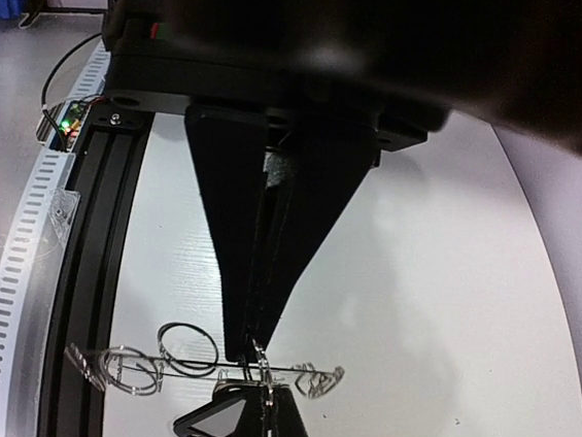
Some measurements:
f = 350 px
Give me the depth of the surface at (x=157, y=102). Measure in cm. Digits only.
8.4

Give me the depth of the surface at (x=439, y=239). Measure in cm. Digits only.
46.8

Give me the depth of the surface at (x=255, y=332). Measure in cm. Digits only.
10.1

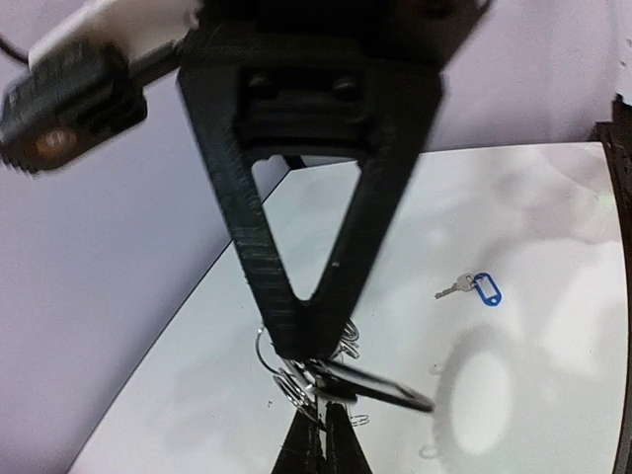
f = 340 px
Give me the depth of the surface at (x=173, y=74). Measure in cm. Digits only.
62.0

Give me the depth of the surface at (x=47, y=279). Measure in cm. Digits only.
46.9

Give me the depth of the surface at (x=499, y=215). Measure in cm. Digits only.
41.2

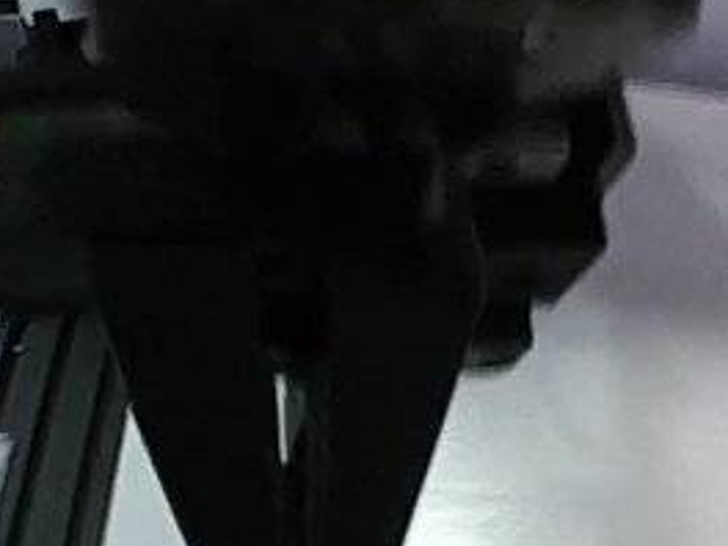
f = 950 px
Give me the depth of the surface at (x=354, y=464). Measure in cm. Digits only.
11.4

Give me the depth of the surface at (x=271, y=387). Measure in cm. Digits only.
11.3

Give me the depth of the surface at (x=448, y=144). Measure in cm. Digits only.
12.5

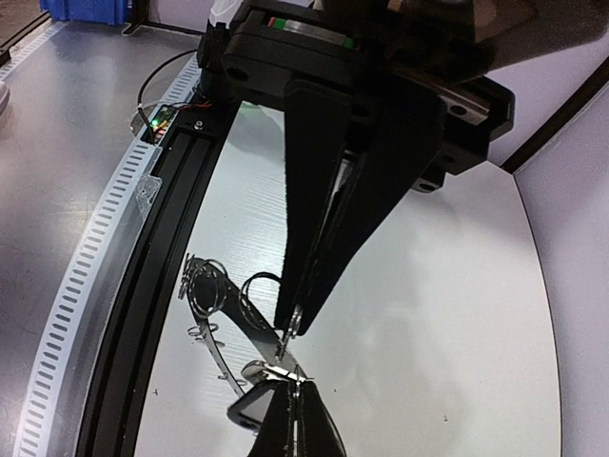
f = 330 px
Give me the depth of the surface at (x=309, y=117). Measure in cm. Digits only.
8.7

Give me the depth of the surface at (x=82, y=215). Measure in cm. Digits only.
33.8

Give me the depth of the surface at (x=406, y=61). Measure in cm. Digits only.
8.3

